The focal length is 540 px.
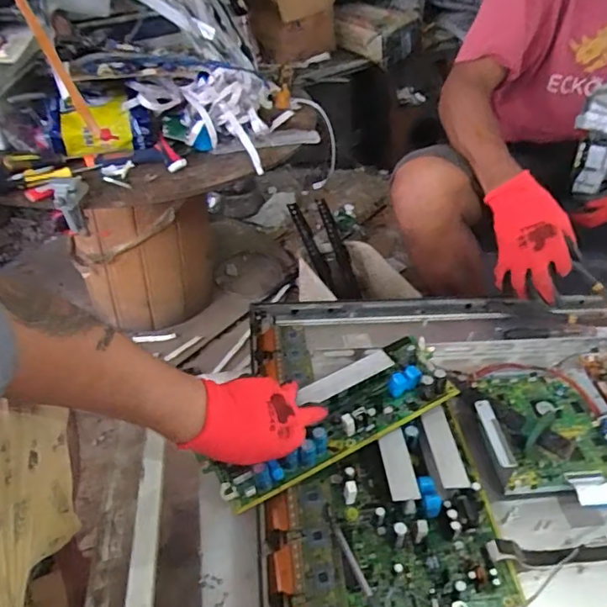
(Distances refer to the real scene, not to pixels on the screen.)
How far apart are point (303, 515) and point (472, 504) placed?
18.7 centimetres

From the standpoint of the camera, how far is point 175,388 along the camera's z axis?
473mm

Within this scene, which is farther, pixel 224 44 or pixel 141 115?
pixel 224 44

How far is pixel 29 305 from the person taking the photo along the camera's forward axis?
425mm

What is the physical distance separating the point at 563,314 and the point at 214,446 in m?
0.624

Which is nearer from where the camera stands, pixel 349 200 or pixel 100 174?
pixel 100 174

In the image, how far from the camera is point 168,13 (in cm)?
87.3

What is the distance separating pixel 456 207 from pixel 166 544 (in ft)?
2.387

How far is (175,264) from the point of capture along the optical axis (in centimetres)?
113.4

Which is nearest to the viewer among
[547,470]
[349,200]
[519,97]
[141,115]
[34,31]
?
[547,470]

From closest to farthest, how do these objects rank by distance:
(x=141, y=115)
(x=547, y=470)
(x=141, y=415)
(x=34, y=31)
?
(x=141, y=415) < (x=547, y=470) < (x=34, y=31) < (x=141, y=115)

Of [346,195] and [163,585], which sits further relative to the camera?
[346,195]

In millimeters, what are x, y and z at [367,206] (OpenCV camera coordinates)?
(205, -310, 1713)

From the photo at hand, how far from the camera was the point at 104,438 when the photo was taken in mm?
1069

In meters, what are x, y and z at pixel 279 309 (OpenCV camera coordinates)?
(-0.037, 0.010, 0.836)

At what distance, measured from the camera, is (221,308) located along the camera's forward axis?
1289 millimetres

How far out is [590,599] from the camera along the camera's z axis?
540mm

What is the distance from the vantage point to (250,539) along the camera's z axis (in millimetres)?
588

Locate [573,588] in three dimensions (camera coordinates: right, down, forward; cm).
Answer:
(27.6, 29.1, 54.9)

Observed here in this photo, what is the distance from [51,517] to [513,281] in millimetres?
668

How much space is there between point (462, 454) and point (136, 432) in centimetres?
40.7

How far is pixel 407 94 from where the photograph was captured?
188.7cm

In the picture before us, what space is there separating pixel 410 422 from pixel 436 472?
0.063m
